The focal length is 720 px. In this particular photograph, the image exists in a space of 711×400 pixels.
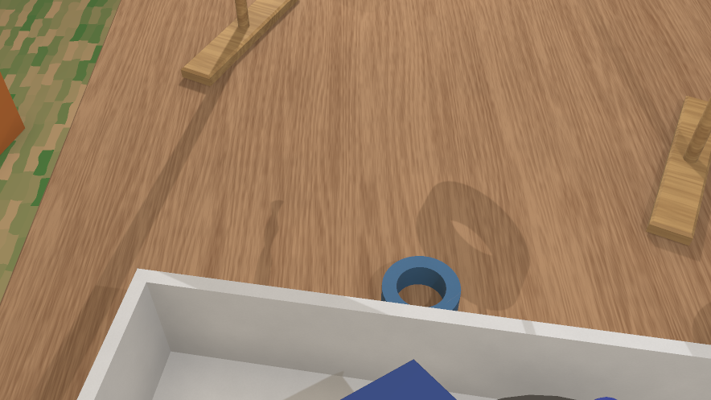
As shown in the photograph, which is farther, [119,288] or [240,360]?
[119,288]

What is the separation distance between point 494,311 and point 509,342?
91mm

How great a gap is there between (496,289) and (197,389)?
0.20 meters

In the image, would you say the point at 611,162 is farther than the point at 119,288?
Yes

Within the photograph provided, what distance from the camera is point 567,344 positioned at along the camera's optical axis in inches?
14.70

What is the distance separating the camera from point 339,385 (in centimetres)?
43.1

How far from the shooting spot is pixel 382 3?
72.3cm

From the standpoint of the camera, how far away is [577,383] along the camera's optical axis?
39.9 centimetres

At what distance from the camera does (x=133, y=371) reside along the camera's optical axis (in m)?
0.39

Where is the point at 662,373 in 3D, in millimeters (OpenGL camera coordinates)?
(161, -91, -378)

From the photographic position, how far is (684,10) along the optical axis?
0.71m

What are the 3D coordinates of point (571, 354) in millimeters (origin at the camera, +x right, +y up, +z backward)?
(114, -81, -379)

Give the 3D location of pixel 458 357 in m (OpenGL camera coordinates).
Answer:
(0.057, -0.088, -0.399)

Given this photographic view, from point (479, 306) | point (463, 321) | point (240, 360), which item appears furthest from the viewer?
point (479, 306)

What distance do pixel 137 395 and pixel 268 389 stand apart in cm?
7.5

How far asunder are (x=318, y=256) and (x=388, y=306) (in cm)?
12.7

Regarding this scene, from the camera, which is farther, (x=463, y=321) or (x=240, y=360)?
(x=240, y=360)

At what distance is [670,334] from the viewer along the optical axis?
459 mm

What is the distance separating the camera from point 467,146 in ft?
1.90

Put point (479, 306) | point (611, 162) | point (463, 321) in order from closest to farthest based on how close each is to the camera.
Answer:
point (463, 321) → point (479, 306) → point (611, 162)

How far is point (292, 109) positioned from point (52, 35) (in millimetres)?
1367

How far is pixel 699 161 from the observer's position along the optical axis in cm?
55.0

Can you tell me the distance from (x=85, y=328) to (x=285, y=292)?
157mm
